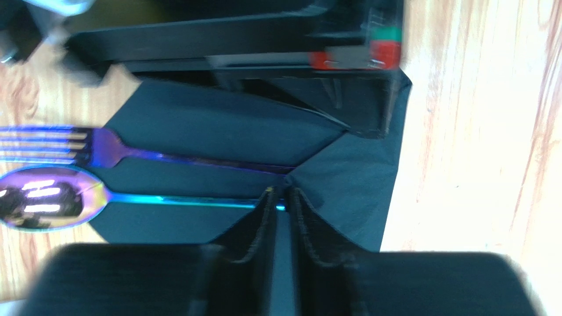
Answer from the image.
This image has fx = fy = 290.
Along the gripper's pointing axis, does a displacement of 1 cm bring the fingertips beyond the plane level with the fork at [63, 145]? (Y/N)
N
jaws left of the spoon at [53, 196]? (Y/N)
N
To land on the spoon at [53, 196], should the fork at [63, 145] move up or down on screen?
down
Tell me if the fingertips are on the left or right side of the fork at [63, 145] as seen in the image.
right
